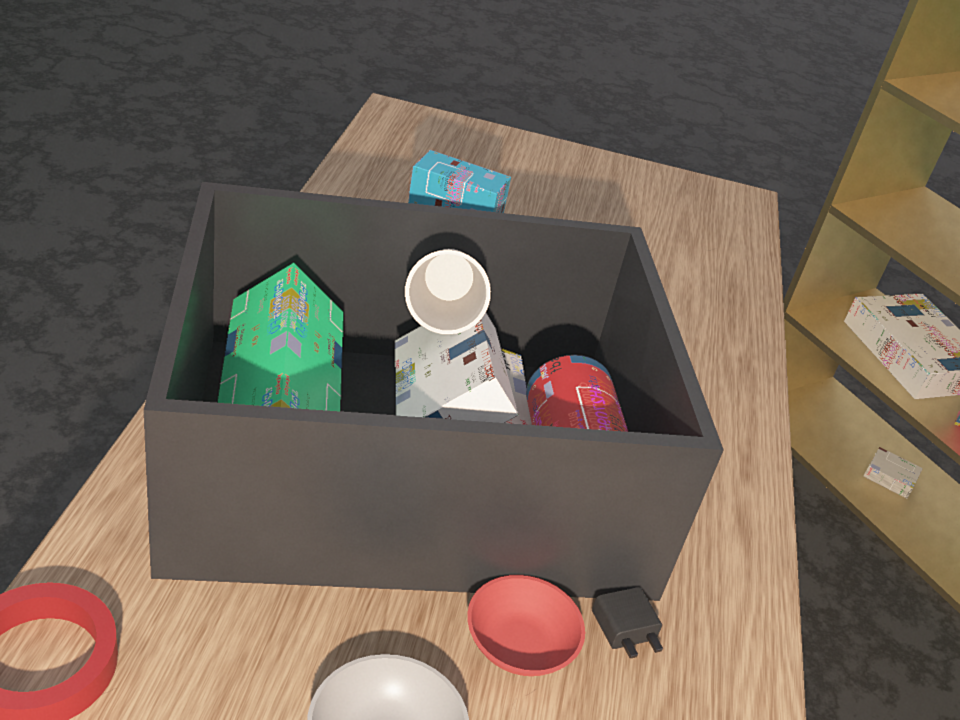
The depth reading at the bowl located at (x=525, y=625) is 0.81 metres.
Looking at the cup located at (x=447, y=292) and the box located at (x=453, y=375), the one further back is the cup.
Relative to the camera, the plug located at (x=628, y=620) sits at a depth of 0.80 metres.
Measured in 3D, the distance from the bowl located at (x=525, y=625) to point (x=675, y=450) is 0.18 metres.
